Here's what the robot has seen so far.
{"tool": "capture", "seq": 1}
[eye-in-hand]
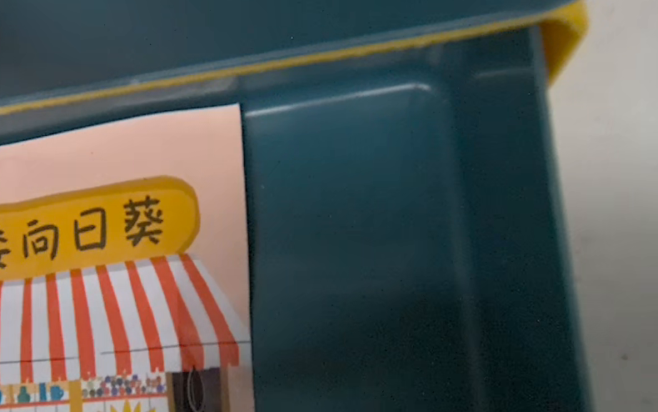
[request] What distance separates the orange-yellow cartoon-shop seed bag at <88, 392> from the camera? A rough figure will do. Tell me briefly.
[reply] Approximately 6 inches.
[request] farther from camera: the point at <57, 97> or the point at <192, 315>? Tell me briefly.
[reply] It would be the point at <192, 315>.
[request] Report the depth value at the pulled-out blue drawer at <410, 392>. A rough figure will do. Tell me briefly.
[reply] Roughly 6 inches from the viewpoint.
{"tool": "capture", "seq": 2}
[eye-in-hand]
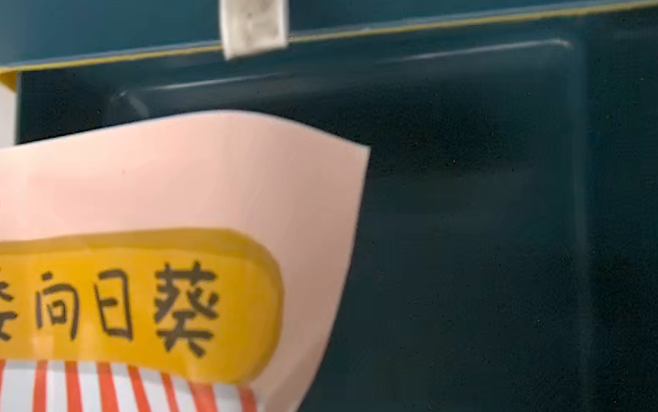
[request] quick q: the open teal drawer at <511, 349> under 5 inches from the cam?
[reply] No.
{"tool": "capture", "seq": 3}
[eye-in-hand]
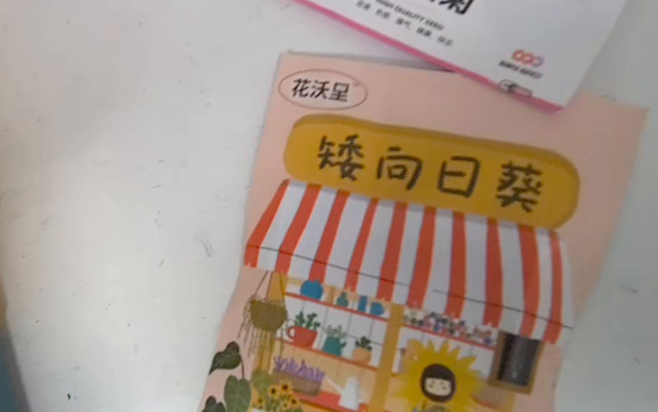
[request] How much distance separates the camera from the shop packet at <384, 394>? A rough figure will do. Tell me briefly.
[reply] I'd say 8 inches.
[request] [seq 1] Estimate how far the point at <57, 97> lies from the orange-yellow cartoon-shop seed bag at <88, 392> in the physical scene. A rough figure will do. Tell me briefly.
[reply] About 3 inches apart.
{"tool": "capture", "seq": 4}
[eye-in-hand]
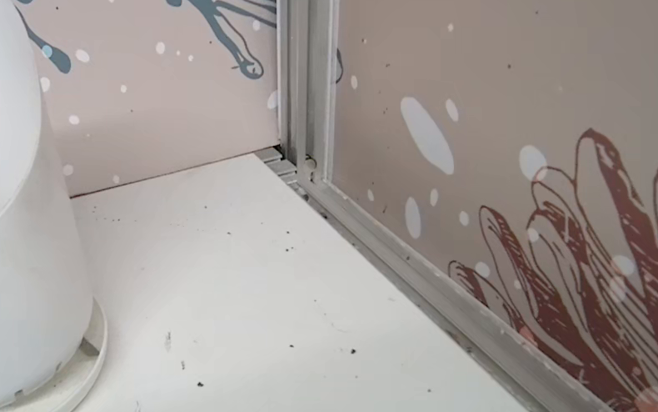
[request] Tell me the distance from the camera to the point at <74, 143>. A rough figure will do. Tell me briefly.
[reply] Estimated at 18 inches.
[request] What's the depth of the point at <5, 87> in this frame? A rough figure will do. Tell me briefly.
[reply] Its depth is about 9 inches.
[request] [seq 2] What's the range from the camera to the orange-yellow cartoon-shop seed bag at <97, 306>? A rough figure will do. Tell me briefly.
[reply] Approximately 3 inches.
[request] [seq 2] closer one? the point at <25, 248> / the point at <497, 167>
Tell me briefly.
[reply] The point at <25, 248>, it seems.
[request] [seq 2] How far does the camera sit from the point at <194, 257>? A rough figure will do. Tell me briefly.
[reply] 3 inches from the camera.
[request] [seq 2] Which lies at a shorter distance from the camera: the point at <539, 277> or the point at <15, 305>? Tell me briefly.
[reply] The point at <15, 305> is closer to the camera.
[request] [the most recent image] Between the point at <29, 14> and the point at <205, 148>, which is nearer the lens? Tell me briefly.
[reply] The point at <29, 14> is the nearer one.
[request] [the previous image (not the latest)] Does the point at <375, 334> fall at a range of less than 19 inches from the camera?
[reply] Yes.
